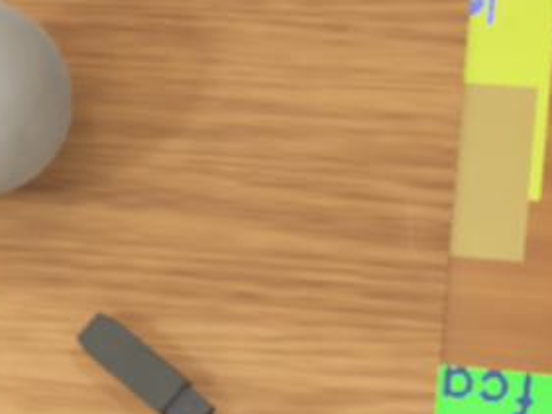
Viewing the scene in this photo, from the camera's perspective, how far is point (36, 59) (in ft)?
1.449

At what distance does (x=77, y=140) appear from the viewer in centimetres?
48.7

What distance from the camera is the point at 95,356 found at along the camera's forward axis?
449 millimetres

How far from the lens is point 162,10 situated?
50.0 centimetres

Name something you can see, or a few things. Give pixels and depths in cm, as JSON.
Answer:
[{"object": "plug", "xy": [144, 373], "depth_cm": 44.5}]

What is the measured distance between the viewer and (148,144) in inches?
19.00

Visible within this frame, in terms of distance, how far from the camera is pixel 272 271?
0.460 meters

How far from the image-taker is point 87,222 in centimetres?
47.6

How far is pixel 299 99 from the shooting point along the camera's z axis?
0.480m
